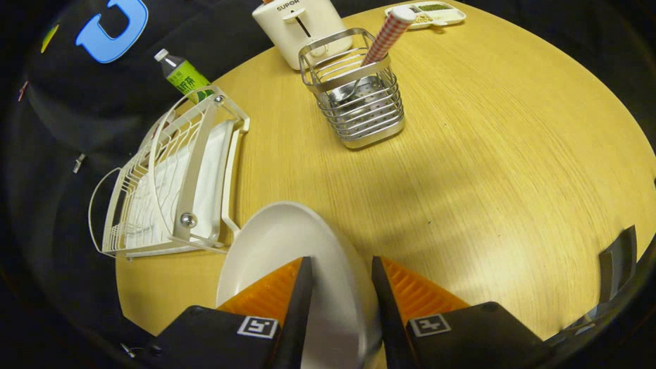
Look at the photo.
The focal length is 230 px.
Identify whichever of the spot at pixel (336, 159) and the spot at pixel (497, 294) lies farther from the camera.
The spot at pixel (336, 159), it's more distant.
is the spot at pixel (467, 84) more distant from the lens than the spot at pixel (288, 303)
Yes or no?
yes
what's the gap in depth from the spot at pixel (481, 229) to the spot at pixel (490, 55)
Around 69 mm deeper.
